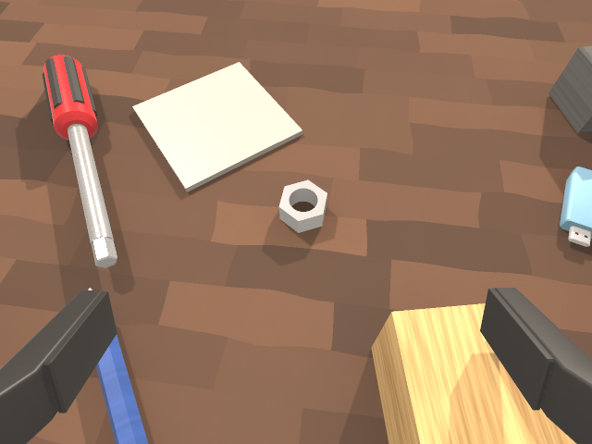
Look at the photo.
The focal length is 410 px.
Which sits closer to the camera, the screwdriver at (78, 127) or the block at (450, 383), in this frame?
block

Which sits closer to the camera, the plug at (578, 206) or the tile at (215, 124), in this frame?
plug

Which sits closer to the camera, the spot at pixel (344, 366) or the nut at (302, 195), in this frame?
spot at pixel (344, 366)

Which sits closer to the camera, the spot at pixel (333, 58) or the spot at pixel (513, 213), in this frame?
spot at pixel (513, 213)

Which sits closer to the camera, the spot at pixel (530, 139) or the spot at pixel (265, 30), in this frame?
spot at pixel (530, 139)

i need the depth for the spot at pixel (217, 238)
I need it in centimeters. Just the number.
17.8

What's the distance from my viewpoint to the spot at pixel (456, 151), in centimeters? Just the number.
20.3

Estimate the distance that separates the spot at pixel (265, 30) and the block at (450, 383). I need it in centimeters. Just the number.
23.0

